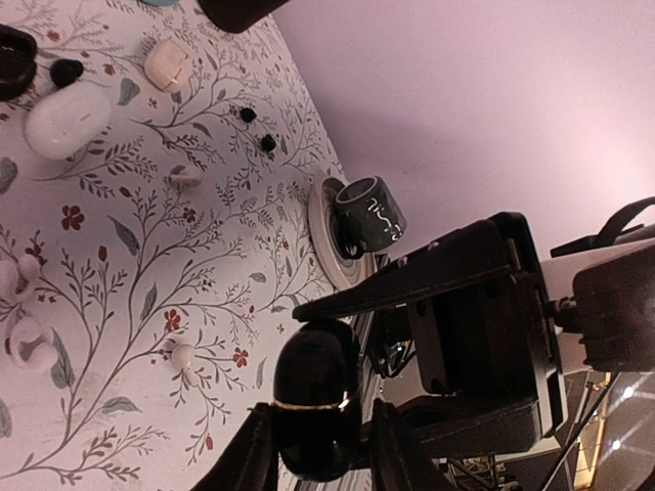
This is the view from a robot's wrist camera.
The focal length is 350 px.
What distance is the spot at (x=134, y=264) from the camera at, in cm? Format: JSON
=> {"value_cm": 20.6}
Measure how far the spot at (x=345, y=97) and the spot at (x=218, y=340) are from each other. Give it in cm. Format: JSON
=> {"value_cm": 55.6}
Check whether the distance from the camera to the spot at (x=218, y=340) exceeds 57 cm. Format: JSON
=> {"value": false}
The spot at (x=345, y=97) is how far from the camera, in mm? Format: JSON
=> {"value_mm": 657}
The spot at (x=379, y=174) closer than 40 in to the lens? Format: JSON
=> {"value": true}
